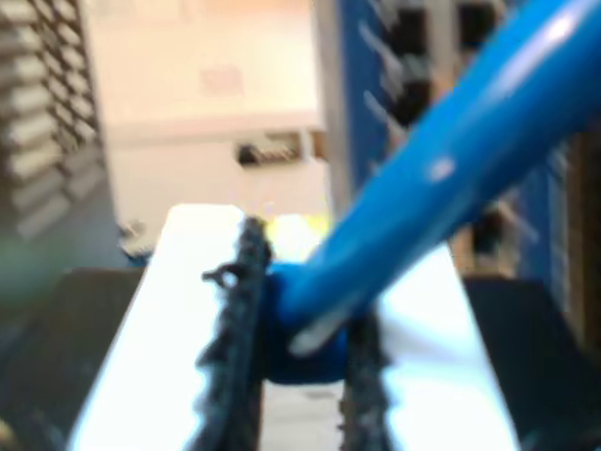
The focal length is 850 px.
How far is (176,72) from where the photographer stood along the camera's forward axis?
2607 millimetres

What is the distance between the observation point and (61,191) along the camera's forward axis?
19.34 inches

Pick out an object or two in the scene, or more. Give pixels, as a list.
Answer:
- thin bright-blue Ethernet cable (500, 106)

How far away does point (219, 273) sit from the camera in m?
0.092

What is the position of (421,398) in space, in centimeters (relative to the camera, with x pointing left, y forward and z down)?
(-1.0, 7.3, 1.5)

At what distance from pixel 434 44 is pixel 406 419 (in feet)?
0.427

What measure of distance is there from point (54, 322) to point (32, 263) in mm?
369

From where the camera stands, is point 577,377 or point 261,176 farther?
point 261,176

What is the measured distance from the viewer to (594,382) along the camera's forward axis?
0.250 feet

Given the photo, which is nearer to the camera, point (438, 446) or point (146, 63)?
point (438, 446)

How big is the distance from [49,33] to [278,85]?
6.942 feet

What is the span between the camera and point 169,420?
70 mm

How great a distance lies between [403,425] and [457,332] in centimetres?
1.6

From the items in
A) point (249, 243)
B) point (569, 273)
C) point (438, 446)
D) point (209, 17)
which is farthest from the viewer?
point (209, 17)

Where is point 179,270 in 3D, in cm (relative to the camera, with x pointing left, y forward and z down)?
(1.3, 9.4, 0.5)

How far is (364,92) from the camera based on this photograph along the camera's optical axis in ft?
0.619

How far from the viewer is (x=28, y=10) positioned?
487mm

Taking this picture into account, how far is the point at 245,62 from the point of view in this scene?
8.540 ft
